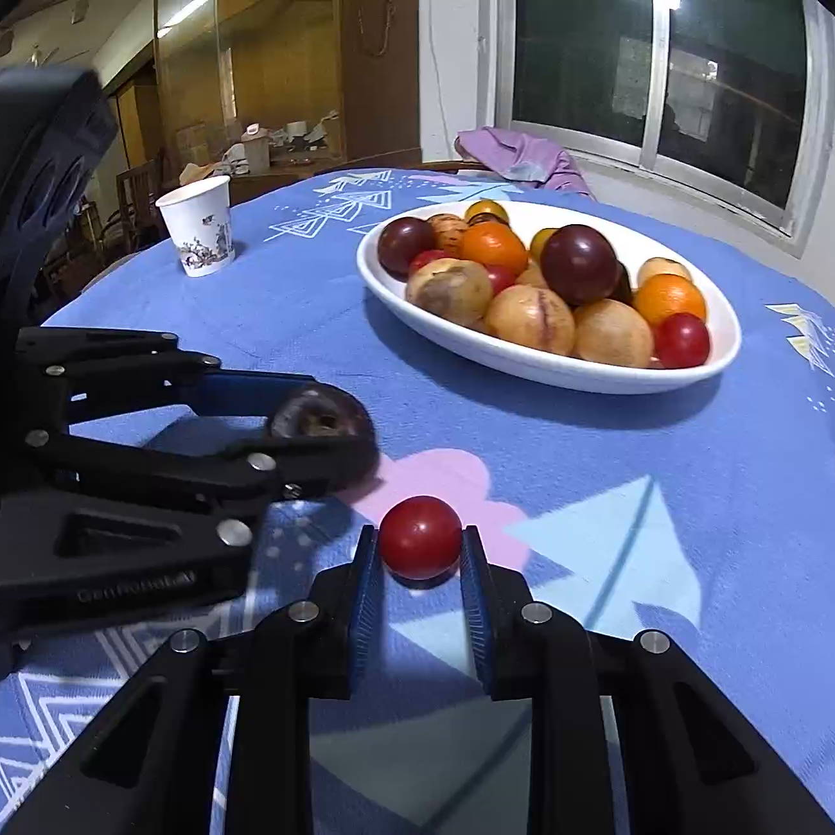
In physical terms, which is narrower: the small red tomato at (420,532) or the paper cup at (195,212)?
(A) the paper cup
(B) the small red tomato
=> B
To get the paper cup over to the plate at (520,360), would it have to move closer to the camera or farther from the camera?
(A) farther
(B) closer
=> B
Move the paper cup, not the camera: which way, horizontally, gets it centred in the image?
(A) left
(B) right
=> B
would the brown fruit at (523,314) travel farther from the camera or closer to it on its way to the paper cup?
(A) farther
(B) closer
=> A
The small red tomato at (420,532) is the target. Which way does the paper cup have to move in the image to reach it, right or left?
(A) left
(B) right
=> B
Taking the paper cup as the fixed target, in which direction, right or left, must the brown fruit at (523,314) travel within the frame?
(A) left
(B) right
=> A
